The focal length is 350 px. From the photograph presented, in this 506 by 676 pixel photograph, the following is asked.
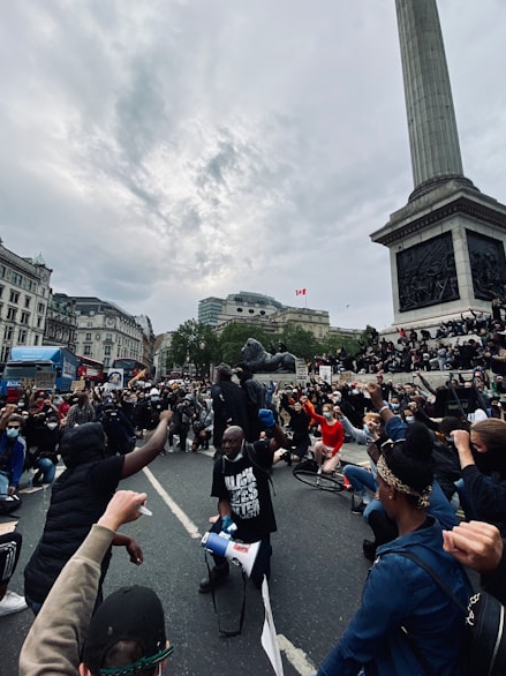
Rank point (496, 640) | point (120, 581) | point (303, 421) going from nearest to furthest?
point (496, 640)
point (120, 581)
point (303, 421)

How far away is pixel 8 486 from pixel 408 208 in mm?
21211

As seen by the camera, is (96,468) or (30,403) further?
(30,403)

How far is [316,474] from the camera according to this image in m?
7.21

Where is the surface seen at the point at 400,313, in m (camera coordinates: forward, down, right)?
(20.09, -1.49, 8.62)

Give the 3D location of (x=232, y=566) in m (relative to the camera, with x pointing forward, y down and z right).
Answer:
(4.35, 2.70, -0.24)

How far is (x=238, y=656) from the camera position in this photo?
2909mm

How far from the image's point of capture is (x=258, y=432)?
634 centimetres

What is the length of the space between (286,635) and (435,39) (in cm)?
3072

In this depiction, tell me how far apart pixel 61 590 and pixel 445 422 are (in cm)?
466

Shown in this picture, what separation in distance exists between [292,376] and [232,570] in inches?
698

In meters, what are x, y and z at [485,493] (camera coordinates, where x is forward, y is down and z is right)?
(2.33, 1.01, 1.54)

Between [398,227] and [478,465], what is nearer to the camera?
[478,465]

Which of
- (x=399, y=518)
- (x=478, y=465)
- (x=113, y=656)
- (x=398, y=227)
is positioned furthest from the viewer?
(x=398, y=227)

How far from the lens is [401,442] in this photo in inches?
81.3

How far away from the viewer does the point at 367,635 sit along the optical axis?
1.51 m

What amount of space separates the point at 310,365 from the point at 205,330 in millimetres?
47092

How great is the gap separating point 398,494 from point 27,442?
9.28 meters

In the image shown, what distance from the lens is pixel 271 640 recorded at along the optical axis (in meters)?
1.71

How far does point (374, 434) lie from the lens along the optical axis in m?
5.30

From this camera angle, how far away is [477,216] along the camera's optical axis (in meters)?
17.8

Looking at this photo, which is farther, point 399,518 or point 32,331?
point 32,331

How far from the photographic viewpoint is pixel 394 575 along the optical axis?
5.03ft
